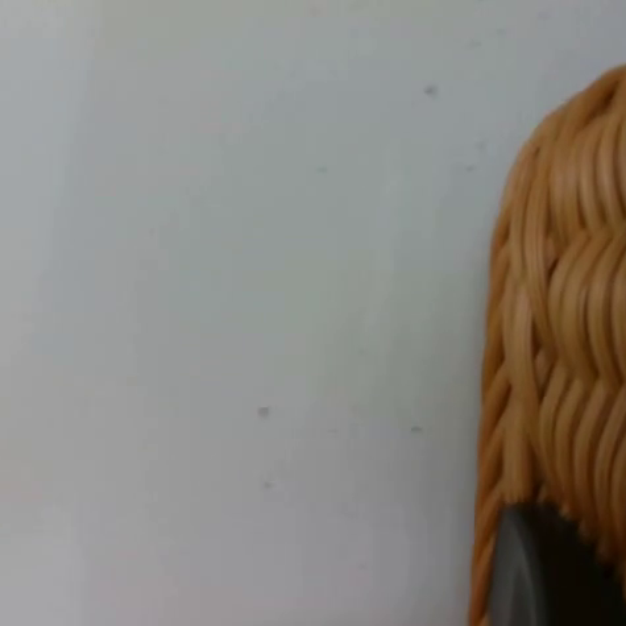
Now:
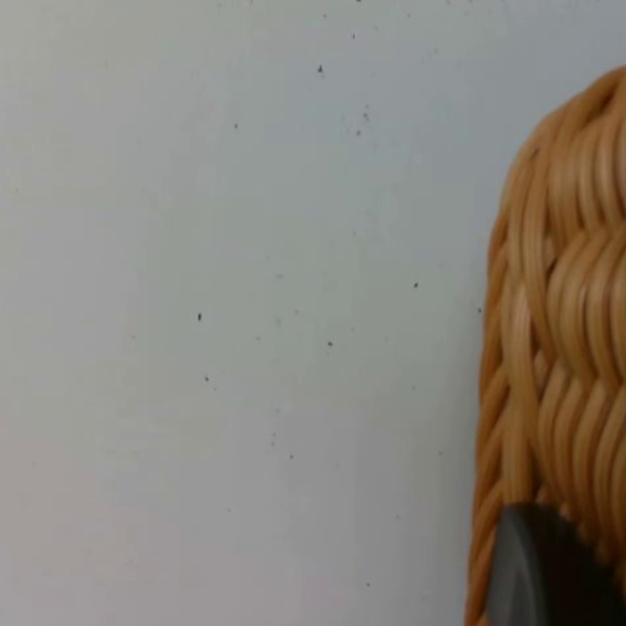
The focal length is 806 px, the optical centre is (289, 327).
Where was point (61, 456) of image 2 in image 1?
[26, 597]
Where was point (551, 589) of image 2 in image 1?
on the gripper
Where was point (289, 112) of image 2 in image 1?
[291, 173]
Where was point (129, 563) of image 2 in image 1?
out of view
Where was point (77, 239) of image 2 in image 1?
[40, 340]
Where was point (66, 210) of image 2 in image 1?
[26, 306]
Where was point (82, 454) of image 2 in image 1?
[51, 591]
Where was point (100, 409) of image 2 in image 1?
[72, 537]
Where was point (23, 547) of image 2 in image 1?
out of view
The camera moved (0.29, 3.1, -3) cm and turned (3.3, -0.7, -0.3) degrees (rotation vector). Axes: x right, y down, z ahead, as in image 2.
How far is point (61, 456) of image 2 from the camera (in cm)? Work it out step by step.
In image 1: (26, 597)
Lens distortion: small
Without the rotation = (26, 597) rotated by (-3.3, 0.7, 0.3) degrees = (30, 647)
Parallax in y = 647 - 456 = 191 px
Pixels from centre = 647 - 327 = 320 px
Depth = (focal length * move down - pixels from centre * move ahead) / parallax = (806 * 3.1 - 320 * (-3)) / 191 = (2498.6 - (-960)) / 191 = 3458.6 / 191 = 18.1 cm
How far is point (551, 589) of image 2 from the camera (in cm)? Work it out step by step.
In image 1: it moves with the camera, so can't triangulate
Depth: about 9.1 cm
